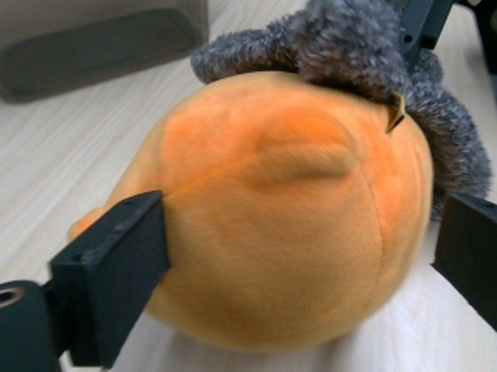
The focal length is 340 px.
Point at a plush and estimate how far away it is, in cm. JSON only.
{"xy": [302, 174], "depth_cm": 8.0}
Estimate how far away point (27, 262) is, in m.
0.188
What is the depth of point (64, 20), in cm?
25.2
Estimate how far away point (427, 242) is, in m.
0.194
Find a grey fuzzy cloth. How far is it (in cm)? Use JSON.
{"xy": [333, 42], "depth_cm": 10.1}
